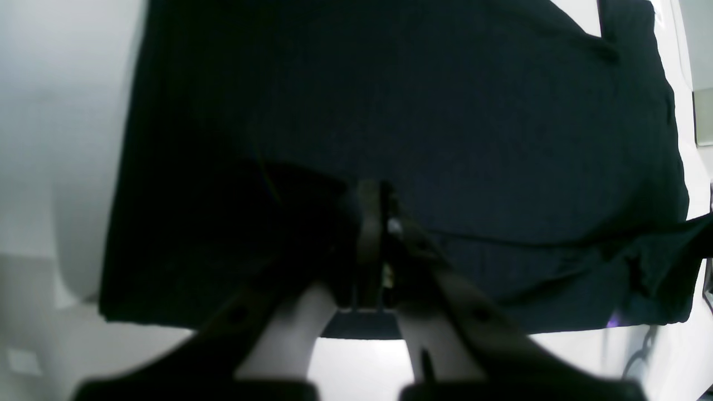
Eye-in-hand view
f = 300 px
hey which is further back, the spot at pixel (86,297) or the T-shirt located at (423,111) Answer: The T-shirt located at (423,111), by depth.
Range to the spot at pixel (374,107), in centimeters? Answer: Approximately 21.6 centimeters.
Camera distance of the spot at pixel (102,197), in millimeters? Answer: Around 147 millimeters.
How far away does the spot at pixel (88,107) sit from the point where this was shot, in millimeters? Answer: It's 144 millimeters away.
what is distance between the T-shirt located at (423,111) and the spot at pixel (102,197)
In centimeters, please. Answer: ~20.7 centimeters
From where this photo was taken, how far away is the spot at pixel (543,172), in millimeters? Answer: About 298 millimeters.
